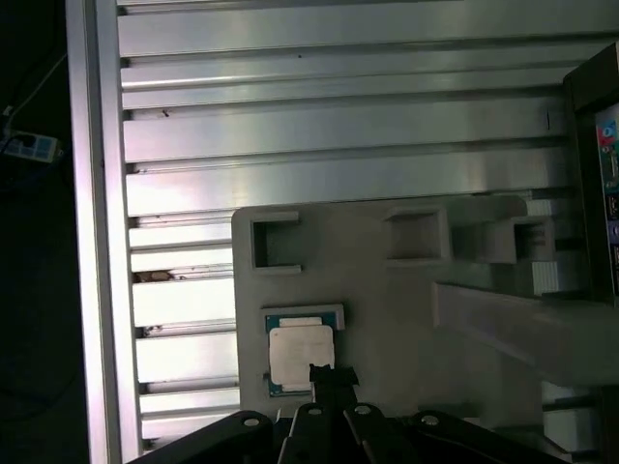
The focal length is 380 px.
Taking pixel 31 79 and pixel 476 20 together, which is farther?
pixel 31 79

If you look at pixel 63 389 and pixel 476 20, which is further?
pixel 63 389

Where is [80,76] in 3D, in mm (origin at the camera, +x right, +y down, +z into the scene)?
(-168, -117, 278)

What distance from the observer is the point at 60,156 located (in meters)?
1.070

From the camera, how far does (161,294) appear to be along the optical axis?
275 mm

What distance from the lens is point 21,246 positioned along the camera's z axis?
106.2 centimetres

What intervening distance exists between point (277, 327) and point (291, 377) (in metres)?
0.035

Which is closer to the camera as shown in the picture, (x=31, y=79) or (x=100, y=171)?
(x=100, y=171)

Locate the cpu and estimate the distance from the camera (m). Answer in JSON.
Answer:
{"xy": [300, 353], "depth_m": 0.256}

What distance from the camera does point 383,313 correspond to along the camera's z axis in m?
0.274

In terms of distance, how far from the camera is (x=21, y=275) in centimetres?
106.0

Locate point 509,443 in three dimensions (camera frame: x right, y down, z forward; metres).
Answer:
(0.052, 0.053, 0.098)

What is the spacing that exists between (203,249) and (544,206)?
0.258 meters

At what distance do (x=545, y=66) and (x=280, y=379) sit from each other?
30.8 centimetres

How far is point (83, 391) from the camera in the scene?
1.060 metres

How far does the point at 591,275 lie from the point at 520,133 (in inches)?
4.53

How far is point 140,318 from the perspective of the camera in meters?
0.274

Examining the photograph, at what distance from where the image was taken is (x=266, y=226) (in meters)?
0.270
